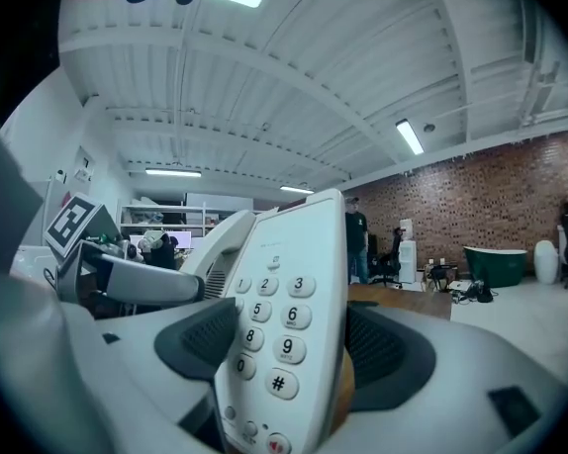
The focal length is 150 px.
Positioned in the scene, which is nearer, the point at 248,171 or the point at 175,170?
the point at 175,170

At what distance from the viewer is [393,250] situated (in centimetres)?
226.5

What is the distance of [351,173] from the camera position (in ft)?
13.214

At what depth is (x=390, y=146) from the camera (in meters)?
2.491

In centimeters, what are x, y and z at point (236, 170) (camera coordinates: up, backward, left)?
(149.9, -374.4, 128.1)

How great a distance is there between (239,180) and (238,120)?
2.247 meters

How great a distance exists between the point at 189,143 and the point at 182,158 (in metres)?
0.646

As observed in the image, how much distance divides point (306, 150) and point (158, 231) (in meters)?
2.996

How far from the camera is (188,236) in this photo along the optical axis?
279.5 centimetres

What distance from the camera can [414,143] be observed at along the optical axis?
175.0 centimetres

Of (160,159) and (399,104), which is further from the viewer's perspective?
(160,159)

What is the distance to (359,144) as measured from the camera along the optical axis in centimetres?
264.2

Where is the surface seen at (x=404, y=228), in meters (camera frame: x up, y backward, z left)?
(-0.041, -2.495, -2.402)

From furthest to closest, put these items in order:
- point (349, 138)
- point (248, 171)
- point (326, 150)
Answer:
point (248, 171) > point (326, 150) > point (349, 138)

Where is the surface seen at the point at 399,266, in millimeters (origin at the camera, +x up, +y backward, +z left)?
(-724, -2253, -2089)

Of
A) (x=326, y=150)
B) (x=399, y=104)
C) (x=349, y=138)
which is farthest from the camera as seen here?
(x=326, y=150)

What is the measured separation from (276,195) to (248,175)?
1.267 m

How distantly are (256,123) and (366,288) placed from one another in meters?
2.596

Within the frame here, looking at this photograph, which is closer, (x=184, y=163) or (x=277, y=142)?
(x=277, y=142)

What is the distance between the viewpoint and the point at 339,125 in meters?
2.126

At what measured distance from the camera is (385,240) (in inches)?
126.18

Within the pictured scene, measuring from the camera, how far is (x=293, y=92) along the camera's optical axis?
5.038ft

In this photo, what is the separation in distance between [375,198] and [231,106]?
3691 millimetres
